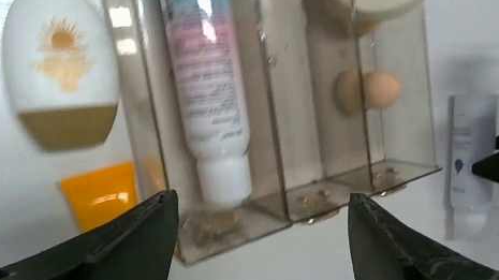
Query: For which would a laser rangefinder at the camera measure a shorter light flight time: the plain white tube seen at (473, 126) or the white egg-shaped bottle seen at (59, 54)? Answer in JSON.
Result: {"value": "the white egg-shaped bottle"}
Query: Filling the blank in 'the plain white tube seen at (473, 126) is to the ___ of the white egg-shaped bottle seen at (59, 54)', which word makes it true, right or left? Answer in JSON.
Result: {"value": "right"}
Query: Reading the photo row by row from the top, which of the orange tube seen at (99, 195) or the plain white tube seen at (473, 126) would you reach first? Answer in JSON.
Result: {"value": "the plain white tube"}
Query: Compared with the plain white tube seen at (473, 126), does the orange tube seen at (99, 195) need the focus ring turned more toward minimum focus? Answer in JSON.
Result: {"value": "yes"}
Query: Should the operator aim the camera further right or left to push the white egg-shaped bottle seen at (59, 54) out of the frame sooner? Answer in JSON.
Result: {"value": "right"}
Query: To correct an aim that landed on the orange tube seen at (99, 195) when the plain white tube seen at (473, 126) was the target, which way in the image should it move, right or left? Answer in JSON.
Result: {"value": "right"}
